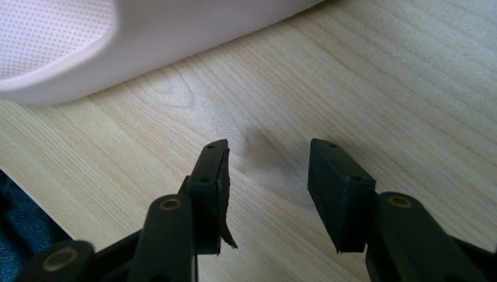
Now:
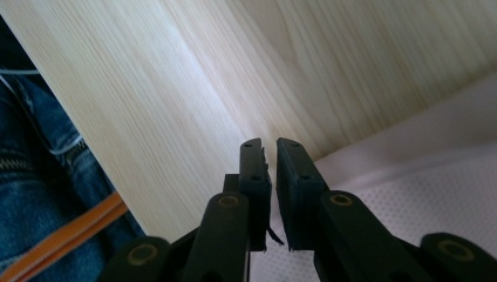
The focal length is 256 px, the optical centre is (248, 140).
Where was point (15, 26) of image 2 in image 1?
out of view
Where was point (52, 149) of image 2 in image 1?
out of view
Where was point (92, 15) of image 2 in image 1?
out of view
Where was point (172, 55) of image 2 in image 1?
out of view
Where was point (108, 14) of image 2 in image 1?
out of view
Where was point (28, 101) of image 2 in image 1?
out of view
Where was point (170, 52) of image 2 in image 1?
out of view
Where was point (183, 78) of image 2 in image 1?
out of view
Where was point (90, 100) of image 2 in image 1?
out of view
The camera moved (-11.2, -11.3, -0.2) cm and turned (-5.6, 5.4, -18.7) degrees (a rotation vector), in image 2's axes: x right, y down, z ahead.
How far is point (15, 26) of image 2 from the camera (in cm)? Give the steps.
Match in image 1: out of view, so can't triangulate
Depth by eye ≈ 14.4 cm
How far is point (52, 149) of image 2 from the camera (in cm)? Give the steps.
Match in image 1: out of view, so can't triangulate
Depth by eye ≈ 17.1 cm
